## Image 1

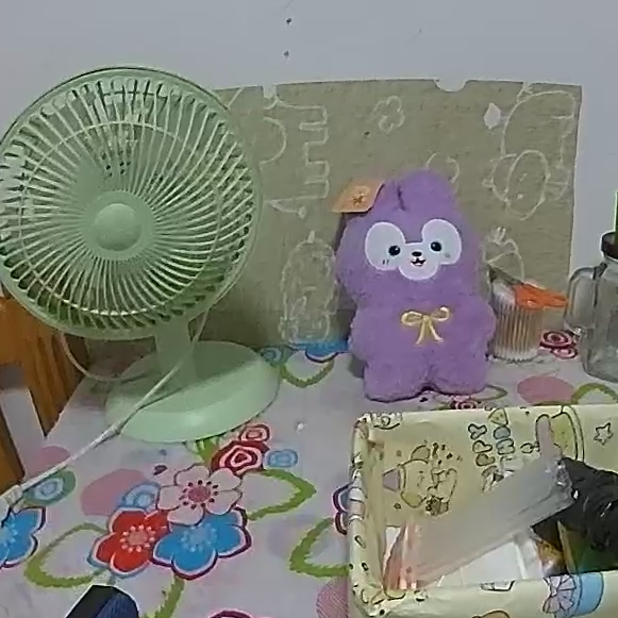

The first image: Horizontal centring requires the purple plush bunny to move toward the left.
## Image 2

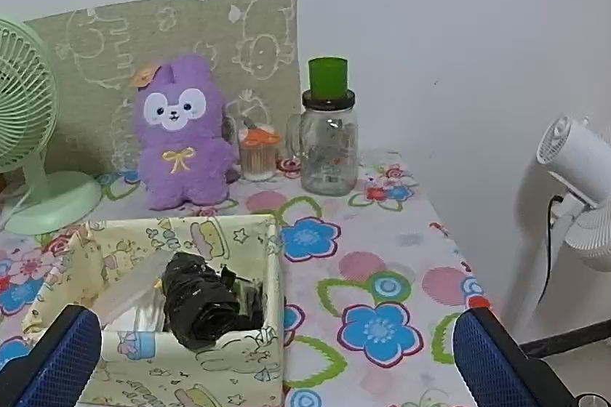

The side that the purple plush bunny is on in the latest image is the left.
